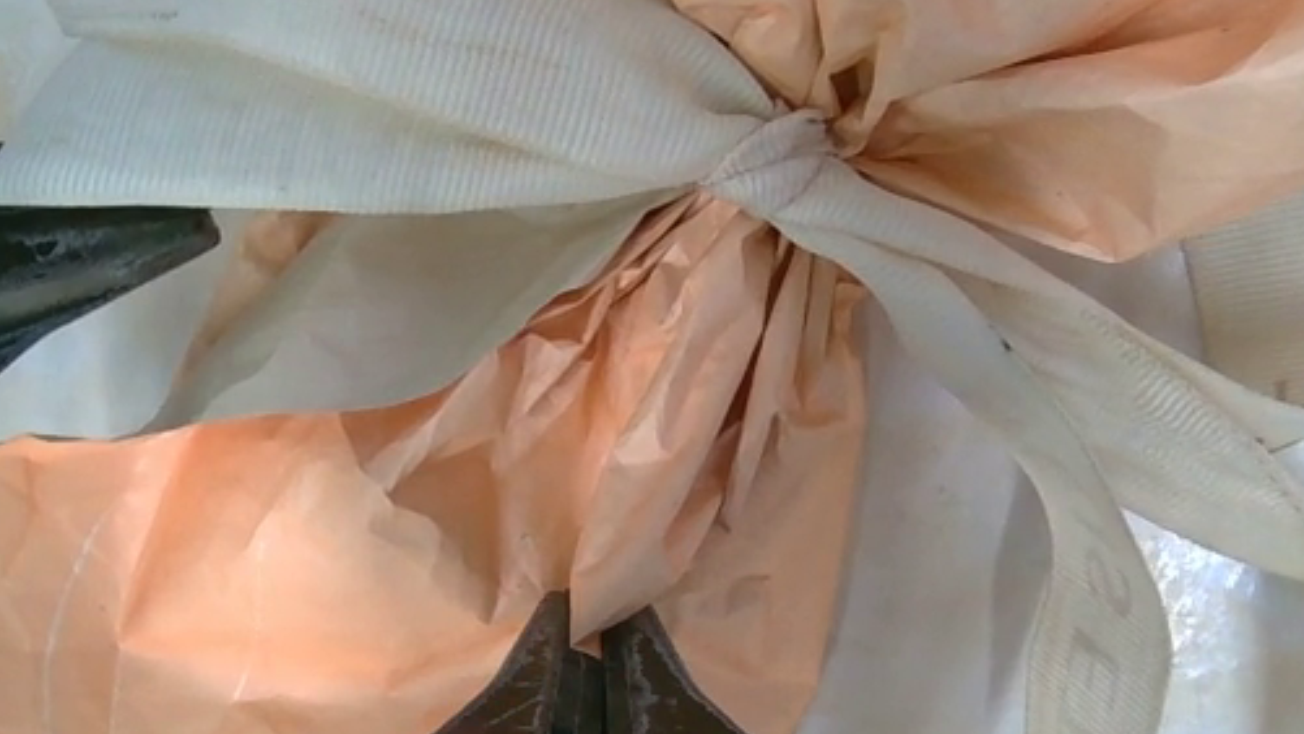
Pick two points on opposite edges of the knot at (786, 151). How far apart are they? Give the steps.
True size ≈ 1.3 cm
Edges: (734, 204), (821, 118)
Size in pixels = √((821 − 734)² + (204 − 118)²) = 122 px
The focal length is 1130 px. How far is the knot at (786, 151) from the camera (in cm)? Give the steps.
Distance = focal length × true size / size in pixels = 1130 × 1.3 / 122 = 12.0 cm
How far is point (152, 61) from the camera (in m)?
0.116
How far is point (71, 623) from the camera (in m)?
0.163
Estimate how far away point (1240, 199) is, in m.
0.105
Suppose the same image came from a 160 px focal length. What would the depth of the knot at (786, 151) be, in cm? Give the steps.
Distance = focal length × true size / size in pixels = 160 × 1.3 / 122 = 1.7 cm
